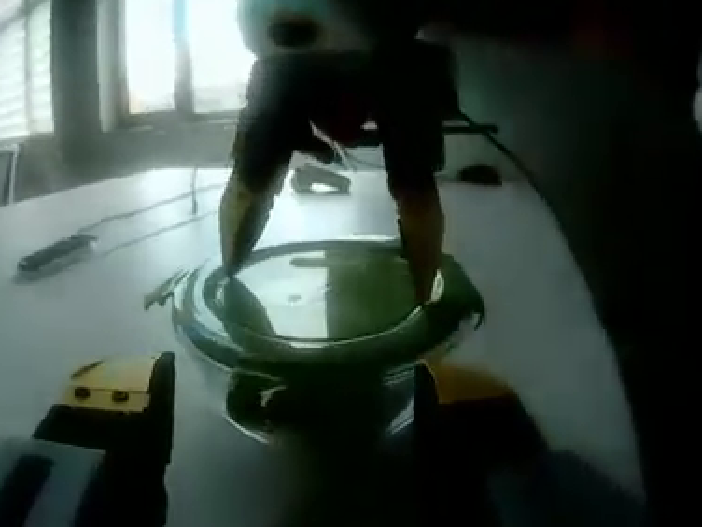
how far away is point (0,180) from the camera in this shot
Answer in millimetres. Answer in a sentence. Point (0,180) is at a depth of 1230 millimetres.
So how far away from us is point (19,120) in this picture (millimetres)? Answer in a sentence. The camera sees point (19,120) at a depth of 2350 millimetres.
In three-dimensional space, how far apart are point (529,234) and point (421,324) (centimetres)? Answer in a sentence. Going straight from point (529,234) to point (421,324) covers 40.6 centimetres.
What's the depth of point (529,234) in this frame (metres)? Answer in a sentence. Along the camera's viewing axis, point (529,234) is 0.516 metres out.
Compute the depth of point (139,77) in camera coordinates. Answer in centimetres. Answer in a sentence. The estimated depth of point (139,77) from the camera is 182.9 centimetres.
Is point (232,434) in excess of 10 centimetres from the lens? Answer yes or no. Yes.
